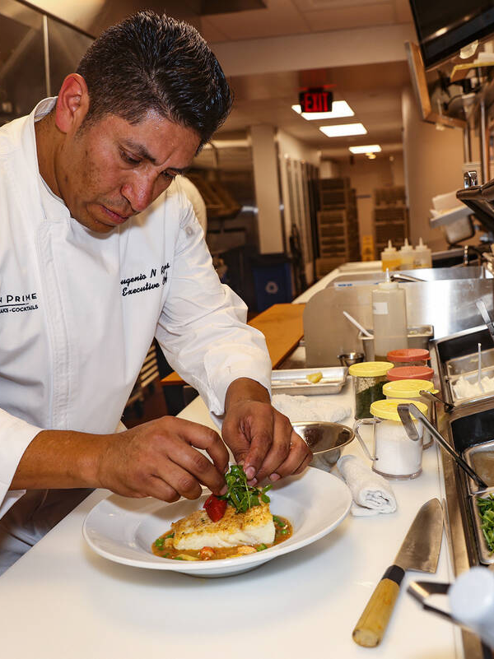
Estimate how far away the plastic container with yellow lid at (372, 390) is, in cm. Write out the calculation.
Opposite edges: (370, 361), (370, 417)
Physical size ≈ 15.0 cm
Apparent size = 417 - 361 = 56 px
Focal length ≈ 700 px
Distance from the camera = focal length × physical size / apparent size = 700 × 15.0 / 56 = 187.5 cm
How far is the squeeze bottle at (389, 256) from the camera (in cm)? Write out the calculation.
Opposite edges: (389, 240), (393, 271)
Physical size ≈ 19.8 cm
Apparent size = √((393 - 389)² + (271 - 240)²) = 31 px
Distance from the camera = focal length × physical size / apparent size = 700 × 19.8 / 31 = 447.1 cm
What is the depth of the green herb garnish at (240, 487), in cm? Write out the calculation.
Opposite edges: (221, 498), (269, 498)
Physical size ≈ 8.2 cm
Apparent size = 269 - 221 = 48 px
Distance from the camera = focal length × physical size / apparent size = 700 × 8.2 / 48 = 119.6 cm
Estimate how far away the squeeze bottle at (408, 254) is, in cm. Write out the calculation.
Opposite edges: (406, 238), (406, 270)
Physical size ≈ 20.5 cm
Apparent size = 270 - 238 = 32 px
Distance from the camera = focal length × physical size / apparent size = 700 × 20.5 / 32 = 448.4 cm
